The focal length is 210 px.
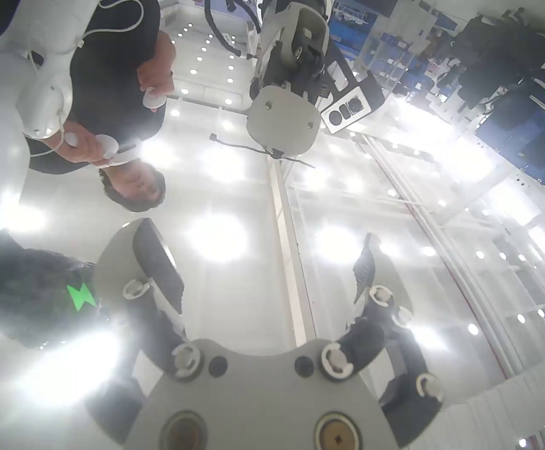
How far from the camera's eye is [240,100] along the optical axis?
227.82 inches

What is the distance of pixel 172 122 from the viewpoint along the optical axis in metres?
4.336

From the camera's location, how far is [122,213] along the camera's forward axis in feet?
9.370

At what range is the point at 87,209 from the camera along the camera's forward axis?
108.19 inches
